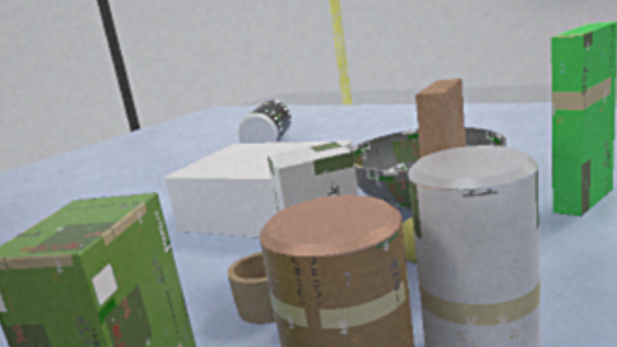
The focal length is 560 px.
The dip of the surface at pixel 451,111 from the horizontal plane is 90°.
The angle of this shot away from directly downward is 74°.
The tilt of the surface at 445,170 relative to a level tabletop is 2°.
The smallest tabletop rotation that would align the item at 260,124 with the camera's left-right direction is 80°.
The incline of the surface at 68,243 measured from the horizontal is 0°.
